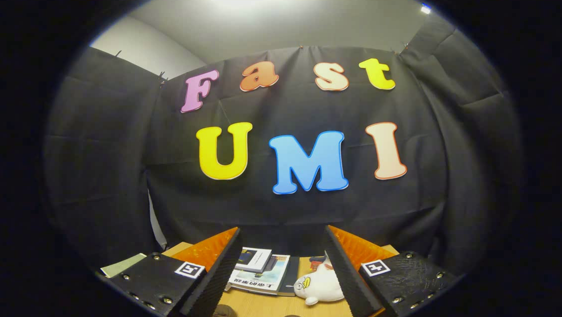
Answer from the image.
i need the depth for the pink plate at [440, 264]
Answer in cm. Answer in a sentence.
This image doesn't seem to have a pink plate in it.
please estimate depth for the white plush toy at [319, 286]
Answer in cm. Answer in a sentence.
Seen from the camera, the white plush toy at [319, 286] lies at a depth of 31.6 cm.
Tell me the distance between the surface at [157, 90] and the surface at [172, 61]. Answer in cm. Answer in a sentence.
The direct distance between the surface at [157, 90] and the surface at [172, 61] works out to 137.6 cm.
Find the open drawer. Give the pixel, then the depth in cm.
The camera can't see the open drawer from here.
